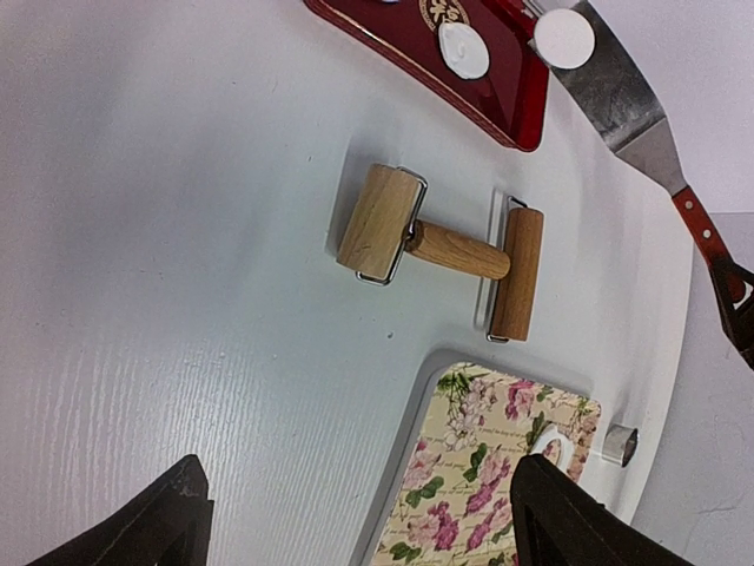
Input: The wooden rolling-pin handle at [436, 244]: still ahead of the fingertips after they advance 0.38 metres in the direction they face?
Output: no
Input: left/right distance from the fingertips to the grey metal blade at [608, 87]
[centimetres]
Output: 20.9 centimetres right
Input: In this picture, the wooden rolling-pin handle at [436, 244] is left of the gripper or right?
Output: right
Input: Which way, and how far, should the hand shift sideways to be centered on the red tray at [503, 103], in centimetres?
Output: 11.8 centimetres right
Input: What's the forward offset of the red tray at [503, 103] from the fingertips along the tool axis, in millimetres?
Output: 289 millimetres
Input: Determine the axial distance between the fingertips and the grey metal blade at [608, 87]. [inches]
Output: 10.4 inches
